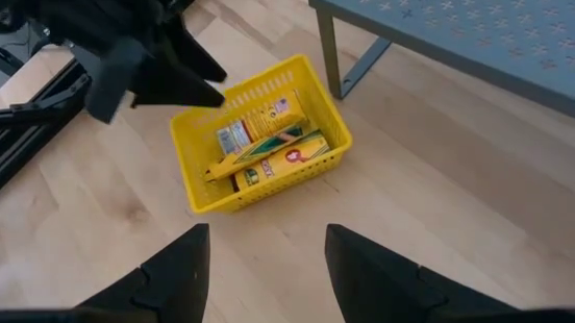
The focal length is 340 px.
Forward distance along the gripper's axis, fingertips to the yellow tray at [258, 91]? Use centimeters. 27
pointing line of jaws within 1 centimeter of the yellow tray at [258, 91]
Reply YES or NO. NO.
